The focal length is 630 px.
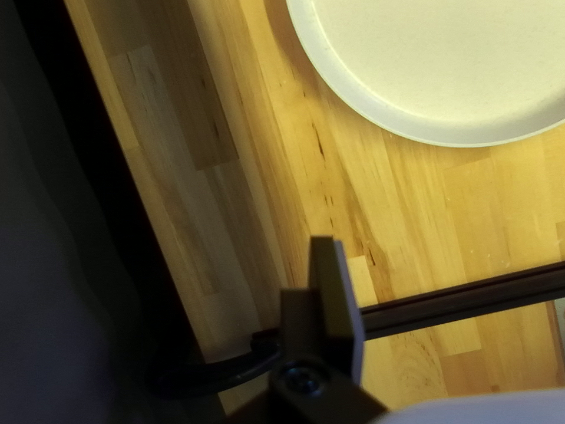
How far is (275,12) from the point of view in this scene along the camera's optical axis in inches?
17.27

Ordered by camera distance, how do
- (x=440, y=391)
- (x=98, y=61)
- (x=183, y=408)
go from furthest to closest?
(x=183, y=408) → (x=440, y=391) → (x=98, y=61)

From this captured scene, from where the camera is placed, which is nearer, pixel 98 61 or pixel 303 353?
pixel 303 353

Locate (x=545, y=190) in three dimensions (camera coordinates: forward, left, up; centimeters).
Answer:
(46.2, -18.9, 1.5)

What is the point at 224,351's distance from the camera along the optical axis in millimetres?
519

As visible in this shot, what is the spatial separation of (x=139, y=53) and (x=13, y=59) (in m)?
0.178

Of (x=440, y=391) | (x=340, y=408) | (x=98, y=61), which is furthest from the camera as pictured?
(x=440, y=391)

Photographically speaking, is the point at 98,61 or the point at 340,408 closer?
the point at 340,408

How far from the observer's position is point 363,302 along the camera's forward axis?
0.498 meters

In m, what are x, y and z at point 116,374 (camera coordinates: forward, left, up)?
(0.579, 0.157, -0.154)

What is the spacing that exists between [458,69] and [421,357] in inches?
8.86

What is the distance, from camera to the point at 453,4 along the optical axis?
0.429 m

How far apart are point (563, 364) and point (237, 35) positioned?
13.98 inches

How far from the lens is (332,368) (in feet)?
0.339

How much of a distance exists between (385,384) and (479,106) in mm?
233

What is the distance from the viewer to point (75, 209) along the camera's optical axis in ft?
1.951

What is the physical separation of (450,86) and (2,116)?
1.175 ft

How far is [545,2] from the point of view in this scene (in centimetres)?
42.6

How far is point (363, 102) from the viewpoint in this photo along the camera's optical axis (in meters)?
0.443

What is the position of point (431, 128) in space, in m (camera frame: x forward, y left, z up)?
(0.448, -0.104, 0.058)

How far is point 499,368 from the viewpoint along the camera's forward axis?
1.658ft

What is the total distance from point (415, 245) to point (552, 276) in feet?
0.341

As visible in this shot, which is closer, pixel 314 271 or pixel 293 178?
pixel 314 271
